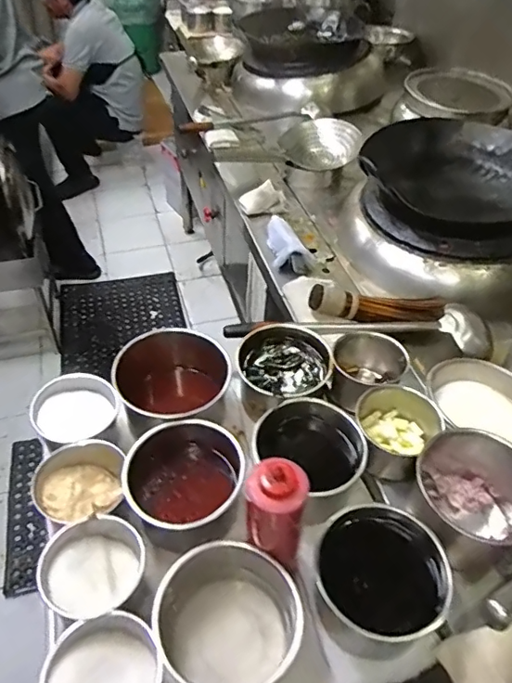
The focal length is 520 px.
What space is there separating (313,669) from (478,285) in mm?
801

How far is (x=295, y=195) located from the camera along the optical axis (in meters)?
1.385

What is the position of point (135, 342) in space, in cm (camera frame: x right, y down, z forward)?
(-19.4, 0.2, 83.9)

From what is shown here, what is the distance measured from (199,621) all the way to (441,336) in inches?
25.44

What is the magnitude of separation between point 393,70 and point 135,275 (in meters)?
1.399

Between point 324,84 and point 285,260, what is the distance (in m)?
0.985

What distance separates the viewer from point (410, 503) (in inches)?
28.23

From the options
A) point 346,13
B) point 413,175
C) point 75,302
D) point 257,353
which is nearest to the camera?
point 257,353

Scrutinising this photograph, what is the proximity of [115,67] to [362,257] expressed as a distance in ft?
6.280

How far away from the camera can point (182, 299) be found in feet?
7.604

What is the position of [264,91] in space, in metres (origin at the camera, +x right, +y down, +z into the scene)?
(0.031, -0.868, 1.800)

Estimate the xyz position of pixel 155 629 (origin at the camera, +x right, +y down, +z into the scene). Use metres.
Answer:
(-0.107, 0.305, 0.550)

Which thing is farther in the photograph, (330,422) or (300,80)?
(300,80)

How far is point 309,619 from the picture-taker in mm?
643

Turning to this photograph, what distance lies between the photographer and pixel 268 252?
116.1cm

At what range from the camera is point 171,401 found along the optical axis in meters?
0.899

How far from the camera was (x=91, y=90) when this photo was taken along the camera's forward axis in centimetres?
250.0

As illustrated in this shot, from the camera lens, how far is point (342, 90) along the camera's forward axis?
1772 mm

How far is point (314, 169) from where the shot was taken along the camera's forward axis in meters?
1.442

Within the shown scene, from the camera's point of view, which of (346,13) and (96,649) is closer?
(96,649)

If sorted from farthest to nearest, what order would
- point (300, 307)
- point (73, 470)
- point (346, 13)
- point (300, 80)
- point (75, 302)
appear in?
point (75, 302)
point (346, 13)
point (300, 80)
point (300, 307)
point (73, 470)

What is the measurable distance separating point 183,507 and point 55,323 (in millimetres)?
1627
